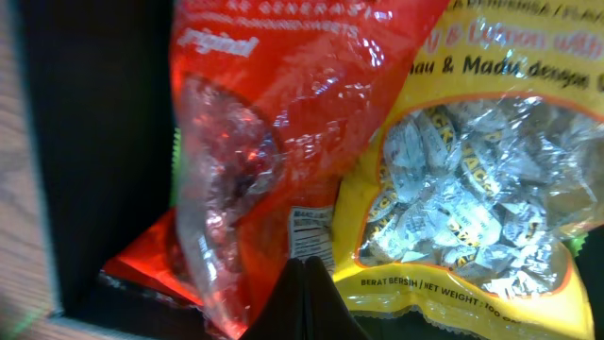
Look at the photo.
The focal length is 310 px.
the surface at (125, 145) range from camera	4.8 inches
farther item, the surface at (182, 257) vs the red packet near (274, 123)	the surface at (182, 257)
distance the yellow packet near (472, 208) to the red packet near (274, 123)	2.8 inches
the surface at (580, 138)-the surface at (378, 224) closer to camera	the surface at (580, 138)
depth at the surface at (28, 88)	3.3 inches
the yellow packet near (472, 208) distance to camera	4.0 inches
